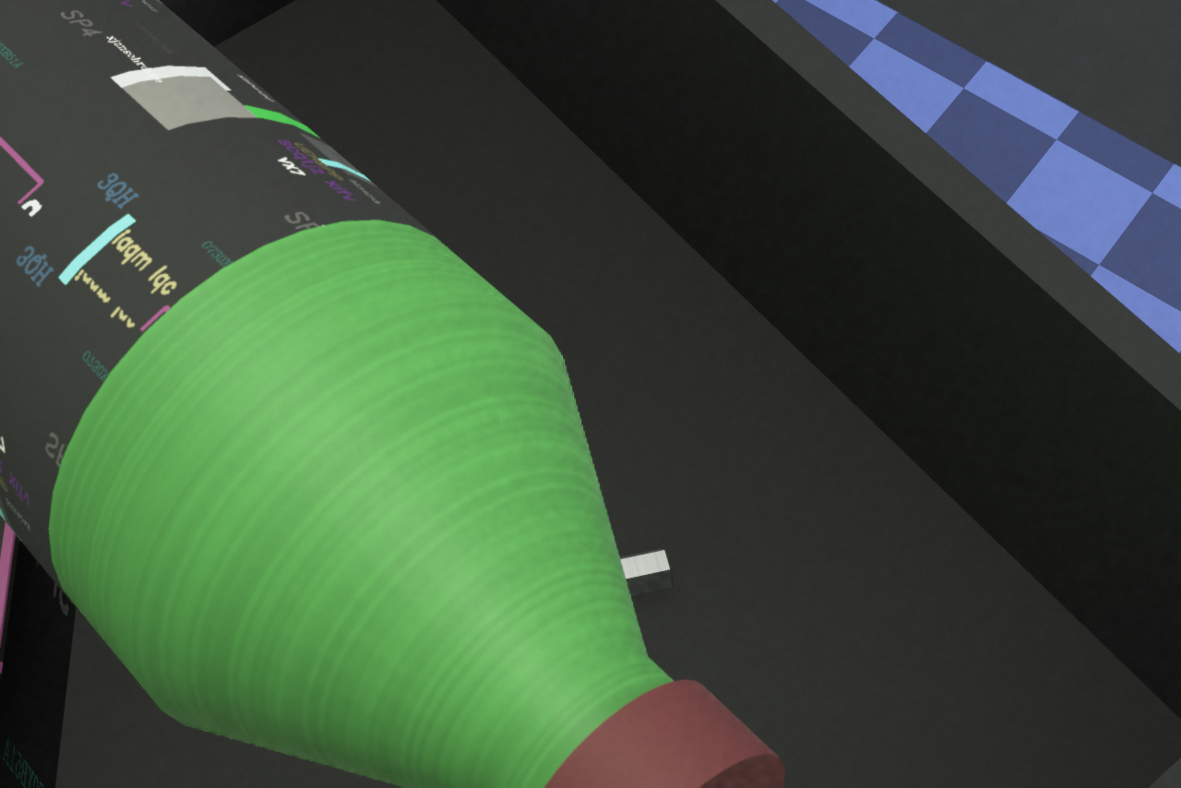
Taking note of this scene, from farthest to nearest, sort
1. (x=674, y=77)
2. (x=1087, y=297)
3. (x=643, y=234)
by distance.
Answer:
(x=643, y=234) > (x=674, y=77) > (x=1087, y=297)

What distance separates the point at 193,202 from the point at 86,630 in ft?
0.416

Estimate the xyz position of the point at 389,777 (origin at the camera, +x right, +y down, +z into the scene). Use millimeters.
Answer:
(-24, 46, 222)

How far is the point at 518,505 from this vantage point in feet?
0.713

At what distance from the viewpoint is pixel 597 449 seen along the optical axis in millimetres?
353

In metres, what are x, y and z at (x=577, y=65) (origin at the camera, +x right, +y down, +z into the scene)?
(-0.003, -0.066, 0.372)

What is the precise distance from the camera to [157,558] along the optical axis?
0.215 metres

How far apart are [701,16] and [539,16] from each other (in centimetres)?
6.0

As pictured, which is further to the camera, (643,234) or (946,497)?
(643,234)

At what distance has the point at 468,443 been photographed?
0.217 meters

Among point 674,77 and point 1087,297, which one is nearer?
point 1087,297

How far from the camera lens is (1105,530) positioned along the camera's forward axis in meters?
0.312

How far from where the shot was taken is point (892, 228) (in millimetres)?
312

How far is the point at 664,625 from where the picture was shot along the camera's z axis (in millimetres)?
335

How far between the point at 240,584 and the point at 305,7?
22.4cm

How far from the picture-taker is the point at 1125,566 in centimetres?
31.3

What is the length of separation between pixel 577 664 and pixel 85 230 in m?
0.083

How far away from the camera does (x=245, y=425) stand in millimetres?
212

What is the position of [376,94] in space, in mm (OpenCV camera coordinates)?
(-46, -64, 396)

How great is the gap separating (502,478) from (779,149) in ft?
0.424

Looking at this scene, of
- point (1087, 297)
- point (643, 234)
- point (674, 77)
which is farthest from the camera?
point (643, 234)

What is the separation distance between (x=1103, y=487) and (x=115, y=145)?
167mm

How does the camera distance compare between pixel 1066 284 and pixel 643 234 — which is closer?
pixel 1066 284
